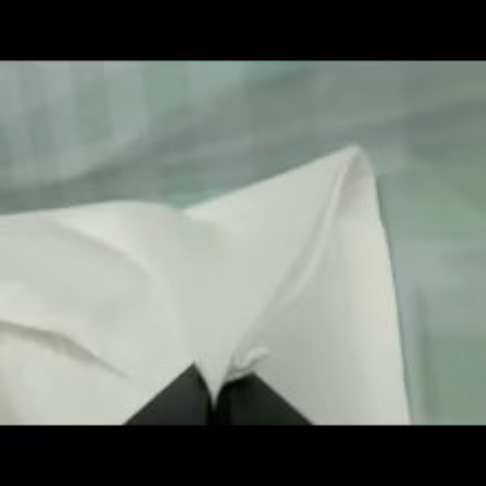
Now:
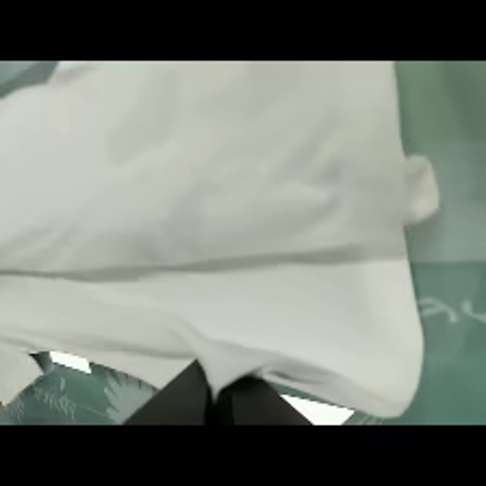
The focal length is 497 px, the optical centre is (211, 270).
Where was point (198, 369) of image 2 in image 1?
on the gripper
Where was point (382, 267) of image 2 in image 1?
out of view
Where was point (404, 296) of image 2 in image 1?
out of view
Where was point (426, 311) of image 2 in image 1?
out of view
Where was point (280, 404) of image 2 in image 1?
on the gripper
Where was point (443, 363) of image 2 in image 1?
out of view
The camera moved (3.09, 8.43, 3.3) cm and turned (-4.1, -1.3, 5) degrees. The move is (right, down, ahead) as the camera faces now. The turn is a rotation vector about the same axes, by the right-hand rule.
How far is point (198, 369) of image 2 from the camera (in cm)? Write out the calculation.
In image 1: it moves with the camera, so can't triangulate
Depth: about 17.4 cm
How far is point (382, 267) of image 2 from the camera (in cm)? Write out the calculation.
In image 1: out of view, so can't triangulate
Depth: about 20.8 cm
